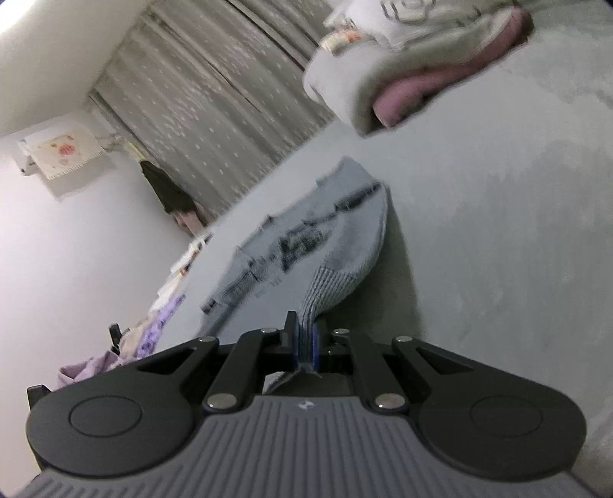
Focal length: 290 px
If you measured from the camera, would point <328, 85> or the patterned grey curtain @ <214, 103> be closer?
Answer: Point <328, 85>.
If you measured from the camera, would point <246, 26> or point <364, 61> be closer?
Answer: Point <364, 61>.
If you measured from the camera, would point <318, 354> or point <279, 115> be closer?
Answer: Point <318, 354>.
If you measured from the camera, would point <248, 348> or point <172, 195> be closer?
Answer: Point <248, 348>.
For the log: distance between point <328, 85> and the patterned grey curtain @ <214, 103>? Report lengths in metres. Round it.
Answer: About 2.1 m.
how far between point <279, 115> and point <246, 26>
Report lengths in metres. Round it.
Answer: About 0.9 m.
